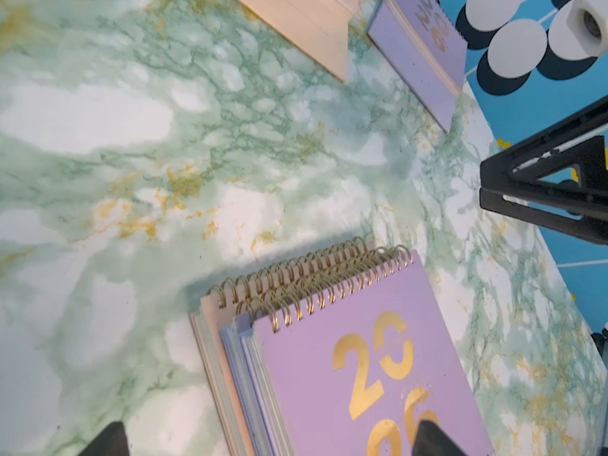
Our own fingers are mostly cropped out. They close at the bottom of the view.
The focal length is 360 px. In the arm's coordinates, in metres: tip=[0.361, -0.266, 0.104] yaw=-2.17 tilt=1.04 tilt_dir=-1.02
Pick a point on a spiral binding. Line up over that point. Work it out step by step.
Spiral binding: at (302, 283)
Where the gripper would land: (148, 430)
Error right in the picture: about 0.073 m
Error up in the picture: about 0.072 m
Picture right, in the arm's axes = (cos(yaw), sin(yaw)) = (cos(-2.17), sin(-2.17)) = (-0.564, -0.826)
Picture up, in the arm's axes = (-sin(yaw), cos(yaw)) = (0.826, -0.564)
Move = error right * picture right + error up * picture up = 0.073 * (-0.564, -0.826) + 0.072 * (0.826, -0.564) = (0.018, -0.101) m
Target = tip + move = (0.361, -0.266) + (0.018, -0.101) = (0.379, -0.367) m
Distance to move = sqrt(0.018^2 + (-0.101)^2) = 0.103 m
Already lined up (within 0.02 m)? 0.103 >= 0.02, so no
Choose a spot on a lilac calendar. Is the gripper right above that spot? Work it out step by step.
Lilac calendar: at (363, 366)
Where the gripper would land: (148, 430)
Error right in the picture: about 0.097 m
Error up in the picture: about 0.028 m
Picture right, in the arm's axes = (cos(yaw), sin(yaw)) = (cos(-2.17), sin(-2.17)) = (-0.564, -0.826)
Picture up, in the arm's axes = (-sin(yaw), cos(yaw)) = (0.826, -0.564)
Move = error right * picture right + error up * picture up = 0.097 * (-0.564, -0.826) + 0.028 * (0.826, -0.564) = (-0.032, -0.096) m
Target = tip + move = (0.361, -0.266) + (-0.032, -0.096) = (0.329, -0.362) m
Distance to move = sqrt((-0.032)^2 + (-0.096)^2) = 0.101 m
Lined up (within 0.02 m)? 0.101 >= 0.02, so no
